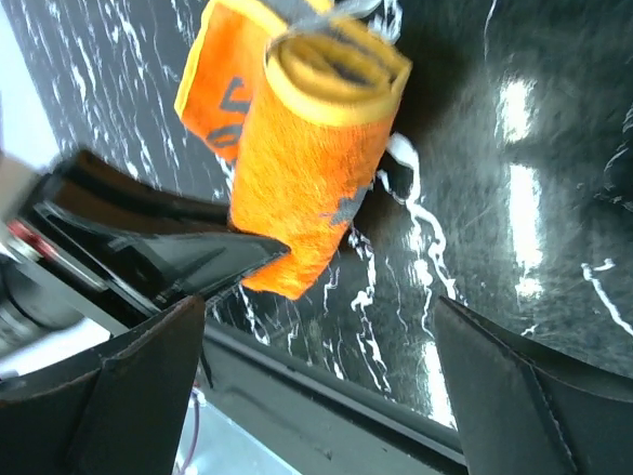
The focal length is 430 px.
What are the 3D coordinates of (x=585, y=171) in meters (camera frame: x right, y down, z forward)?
(0.099, -0.024, 0.154)

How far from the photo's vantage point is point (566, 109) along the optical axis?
0.152 meters

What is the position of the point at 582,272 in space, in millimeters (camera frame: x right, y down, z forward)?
(107, 14, 168)

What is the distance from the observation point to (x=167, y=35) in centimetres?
33.8

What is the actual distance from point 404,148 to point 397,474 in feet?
0.818

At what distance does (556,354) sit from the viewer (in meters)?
0.090

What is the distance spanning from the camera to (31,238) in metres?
0.191

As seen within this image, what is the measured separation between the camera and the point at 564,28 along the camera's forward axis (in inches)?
5.69

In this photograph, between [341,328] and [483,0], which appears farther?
[341,328]

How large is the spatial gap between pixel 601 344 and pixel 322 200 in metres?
0.134

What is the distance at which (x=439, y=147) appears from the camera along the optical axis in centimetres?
19.6

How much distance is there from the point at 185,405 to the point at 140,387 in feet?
0.116

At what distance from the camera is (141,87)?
40.7cm

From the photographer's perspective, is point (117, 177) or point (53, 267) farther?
point (117, 177)

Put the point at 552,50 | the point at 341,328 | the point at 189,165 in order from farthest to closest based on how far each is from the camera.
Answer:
the point at 189,165, the point at 341,328, the point at 552,50

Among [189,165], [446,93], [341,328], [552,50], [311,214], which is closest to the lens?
[552,50]

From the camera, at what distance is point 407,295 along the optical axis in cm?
24.4

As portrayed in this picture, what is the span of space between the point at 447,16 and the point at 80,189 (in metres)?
0.184

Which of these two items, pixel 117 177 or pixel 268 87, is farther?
pixel 117 177

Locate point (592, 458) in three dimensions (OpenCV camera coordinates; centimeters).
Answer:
(4.1, 3.3, 6.0)

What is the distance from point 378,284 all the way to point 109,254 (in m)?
0.150

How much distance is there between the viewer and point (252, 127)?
19.2 centimetres

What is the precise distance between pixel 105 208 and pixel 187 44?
0.172 meters
